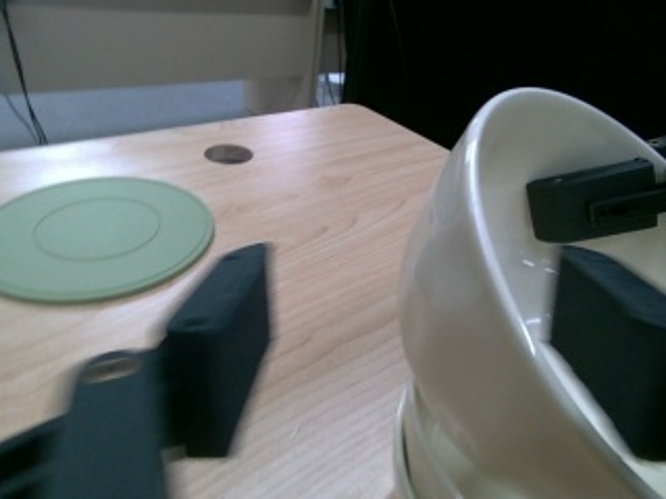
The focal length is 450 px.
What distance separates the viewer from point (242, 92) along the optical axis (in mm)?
1932

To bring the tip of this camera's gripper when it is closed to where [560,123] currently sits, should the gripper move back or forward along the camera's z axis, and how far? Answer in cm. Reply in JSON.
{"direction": "forward", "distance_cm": 3.4}

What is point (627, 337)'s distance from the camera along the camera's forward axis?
6.7 centimetres

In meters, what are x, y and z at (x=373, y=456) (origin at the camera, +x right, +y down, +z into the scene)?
(0.021, 0.105, 0.227)

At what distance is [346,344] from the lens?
0.29 metres

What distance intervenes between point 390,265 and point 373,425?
0.14 meters

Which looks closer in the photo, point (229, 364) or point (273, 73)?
point (229, 364)

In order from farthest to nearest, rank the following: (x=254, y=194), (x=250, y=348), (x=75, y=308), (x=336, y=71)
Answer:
(x=336, y=71) > (x=254, y=194) > (x=75, y=308) > (x=250, y=348)

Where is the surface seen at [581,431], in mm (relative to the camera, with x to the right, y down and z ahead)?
(40, 29, 68)

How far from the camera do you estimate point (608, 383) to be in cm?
7.3

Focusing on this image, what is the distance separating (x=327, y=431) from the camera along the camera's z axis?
0.24 m

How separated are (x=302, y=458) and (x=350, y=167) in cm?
33.1

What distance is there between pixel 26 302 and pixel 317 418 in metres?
0.19

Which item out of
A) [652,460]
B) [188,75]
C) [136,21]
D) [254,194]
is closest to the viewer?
[652,460]

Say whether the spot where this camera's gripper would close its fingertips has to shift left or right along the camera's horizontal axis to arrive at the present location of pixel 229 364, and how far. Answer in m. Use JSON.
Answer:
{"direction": "left", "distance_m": 0.037}

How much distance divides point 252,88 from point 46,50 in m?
0.75

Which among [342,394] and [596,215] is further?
[342,394]

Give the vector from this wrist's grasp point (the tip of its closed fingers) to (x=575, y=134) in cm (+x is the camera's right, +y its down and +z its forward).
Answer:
(6.4, -4.8, 3.7)

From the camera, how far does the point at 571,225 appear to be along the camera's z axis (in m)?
0.15

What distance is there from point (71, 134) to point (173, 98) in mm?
405

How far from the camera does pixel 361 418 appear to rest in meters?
0.24

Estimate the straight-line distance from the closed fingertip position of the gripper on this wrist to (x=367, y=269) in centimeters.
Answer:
23.7

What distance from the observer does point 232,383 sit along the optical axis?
0.256 feet

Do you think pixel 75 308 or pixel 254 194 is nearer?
pixel 75 308

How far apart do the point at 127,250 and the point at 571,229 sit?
11.44 inches

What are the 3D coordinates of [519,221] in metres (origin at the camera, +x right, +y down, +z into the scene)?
(0.069, -0.010, 0.161)

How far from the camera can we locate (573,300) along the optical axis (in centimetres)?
8.4
